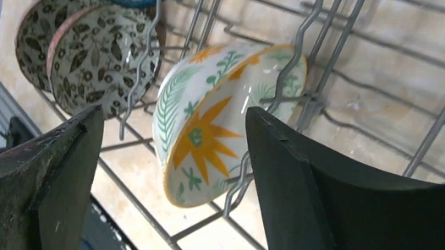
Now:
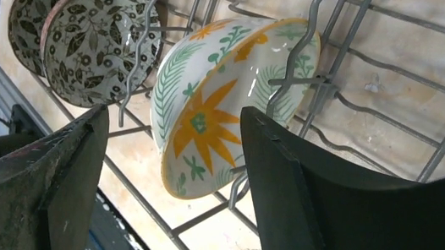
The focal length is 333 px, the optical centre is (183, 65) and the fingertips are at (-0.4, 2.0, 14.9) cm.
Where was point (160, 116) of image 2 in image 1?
[162, 131]
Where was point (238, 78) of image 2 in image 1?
[232, 96]
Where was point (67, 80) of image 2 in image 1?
[70, 95]
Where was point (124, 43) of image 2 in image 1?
[124, 60]
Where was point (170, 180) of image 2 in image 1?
[171, 189]
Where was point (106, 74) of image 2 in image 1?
[106, 89]
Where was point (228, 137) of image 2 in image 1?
[223, 150]
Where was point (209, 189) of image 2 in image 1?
[205, 199]
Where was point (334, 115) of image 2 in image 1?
[320, 130]
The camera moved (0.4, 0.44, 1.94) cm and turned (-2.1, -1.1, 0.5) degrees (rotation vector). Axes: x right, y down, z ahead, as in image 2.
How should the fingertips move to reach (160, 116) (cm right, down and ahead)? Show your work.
Same point in image 1: (162, 131)
Lens distortion: small
With the camera's turn undone = (162, 131) rotated by (2.1, 1.1, -0.5) degrees = (169, 118)
Shift in x = 169 - 160 = 9 px, too small to triangulate
Estimated depth ≈ 16.2 cm
Right of the camera = (x - centre x) × depth / focal length = (160 - 183) × 16.2 / 333 = -1.1 cm
Down from the camera = (y - centre y) × depth / focal length = (116 - 65) × 16.2 / 333 = 2.5 cm
Offset = (right, down, depth) - fingertips = (-1.1, 2.5, 16.2) - (-0.4, 2.0, 14.9) = (-0.7, 0.5, 1.3) cm
Would the fingertips close on that exact spot? maybe
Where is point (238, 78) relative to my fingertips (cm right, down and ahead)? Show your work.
Same point in image 1: (232, 96)
Lens distortion: small
With the camera's turn undone = (232, 96) rotated by (2.1, 1.1, -0.5) degrees = (239, 83)
Shift in y = 83 - 78 = 5 px, too small to triangulate
Estimated depth ≈ 22.2 cm
Right of the camera = (x - centre x) × depth / focal length = (238 - 183) × 22.2 / 333 = 3.7 cm
Down from the camera = (y - centre y) × depth / focal length = (78 - 65) × 22.2 / 333 = 0.9 cm
Offset = (right, down, depth) - fingertips = (3.7, 0.9, 22.2) - (-0.4, 2.0, 14.9) = (4.1, -1.1, 7.3) cm
Would the fingertips close on that exact spot? no
